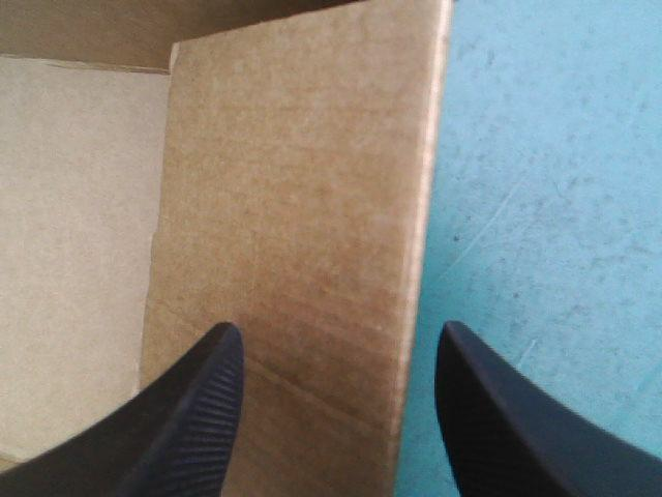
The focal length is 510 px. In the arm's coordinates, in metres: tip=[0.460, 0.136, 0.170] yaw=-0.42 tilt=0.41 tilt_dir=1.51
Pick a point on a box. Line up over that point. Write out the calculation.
Box: pixel (291, 186)
Spot straight below the gripper: (335, 359)
Gap right in the image ≈ -0.011 m
Gap up in the image ≈ 0.041 m
Image right, in the arm's axes = (cos(yaw), sin(yaw)) = (cos(-0.42), sin(-0.42)) = (0.913, -0.408)
Image up, in the arm's axes = (-sin(yaw), cos(yaw)) = (0.408, 0.913)
Move = gap right × image right + gap up × image up = -0.011 × (0.913, -0.408) + 0.041 × (0.408, 0.913) = (0.007, 0.042) m
New position = tip + move = (0.460, 0.136) + (0.007, 0.042) = (0.467, 0.178) m
Length of the move = √(0.007² + 0.042²) = 0.043 m
Lined up already (within 0.02 m)? 0.043 ≥ 0.02, so no
